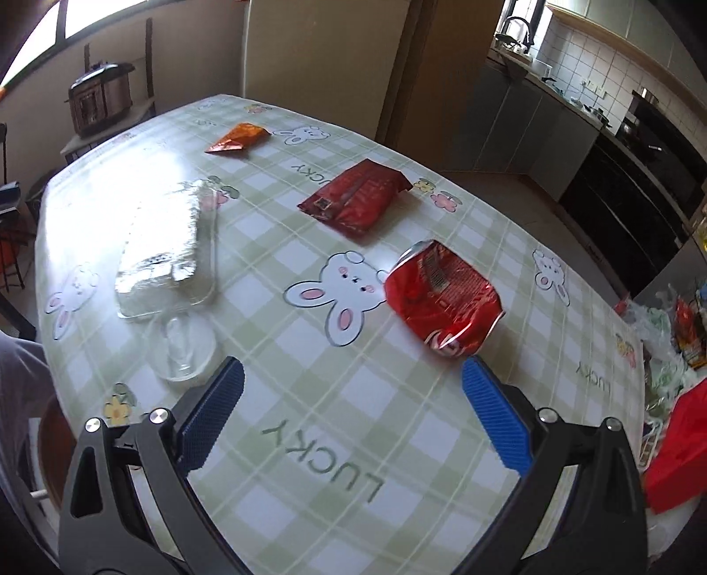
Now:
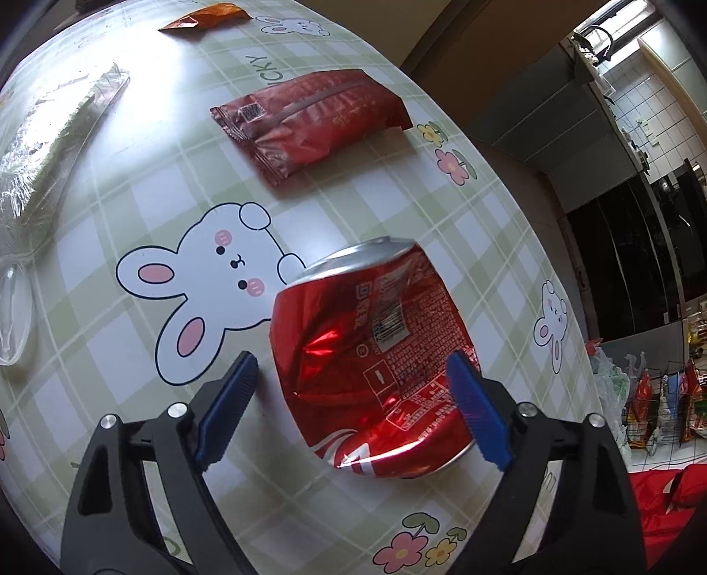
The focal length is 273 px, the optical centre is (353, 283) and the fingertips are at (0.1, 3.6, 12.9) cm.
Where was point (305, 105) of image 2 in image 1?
[353, 193]
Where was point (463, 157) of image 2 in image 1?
[449, 193]
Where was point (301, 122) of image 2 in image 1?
[355, 203]
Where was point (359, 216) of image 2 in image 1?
[406, 245]
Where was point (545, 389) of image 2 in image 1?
[563, 316]
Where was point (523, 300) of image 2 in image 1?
[520, 265]
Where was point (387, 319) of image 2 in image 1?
[437, 277]
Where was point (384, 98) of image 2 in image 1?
[391, 175]
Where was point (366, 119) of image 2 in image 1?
[389, 191]
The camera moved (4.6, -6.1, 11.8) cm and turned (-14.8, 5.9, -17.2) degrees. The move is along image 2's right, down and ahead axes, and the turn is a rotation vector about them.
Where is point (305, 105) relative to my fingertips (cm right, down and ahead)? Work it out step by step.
In image 1: (353, 193)
Lens distortion: too large to triangulate
Depth ~ 15.7 cm
Right of the camera ~ -3.3 cm
Down from the camera ~ -12.2 cm
Offset = (right, down, depth) - fingertips = (-3.3, -12.2, 15.7) - (0.1, 3.6, 12.9) = (-3.4, -15.8, 2.8) cm
Between the fingers? no
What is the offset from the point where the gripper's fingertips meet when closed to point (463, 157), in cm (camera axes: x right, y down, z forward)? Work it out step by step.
In image 1: (449, 193)
Lens distortion: too large to triangulate
Depth ~ 24.3 cm
Right of the camera ~ 11.3 cm
Down from the camera ~ -13.0 cm
Offset = (right, down, depth) - fingertips = (11.3, -13.0, 24.3) - (0.1, 3.6, 12.9) = (11.2, -16.6, 11.4) cm
Between the fingers? no
